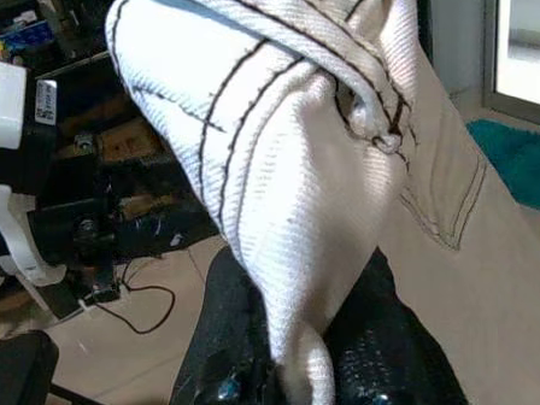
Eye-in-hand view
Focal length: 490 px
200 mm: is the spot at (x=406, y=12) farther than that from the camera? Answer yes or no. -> No.
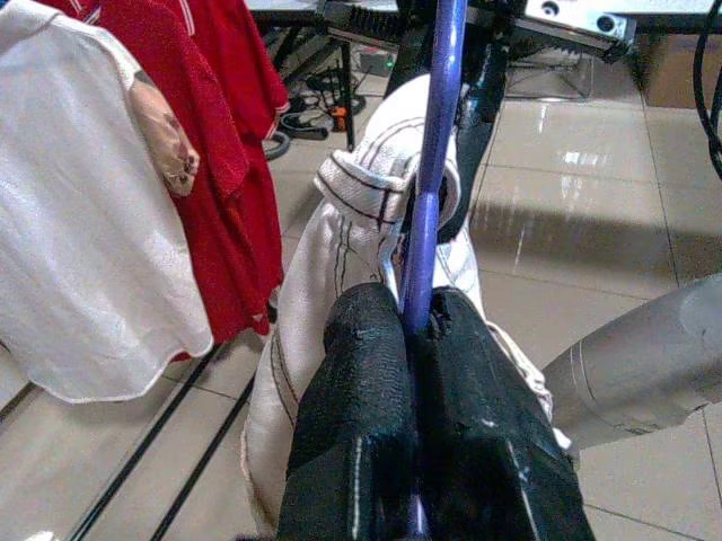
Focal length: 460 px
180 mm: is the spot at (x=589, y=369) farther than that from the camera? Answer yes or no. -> Yes.
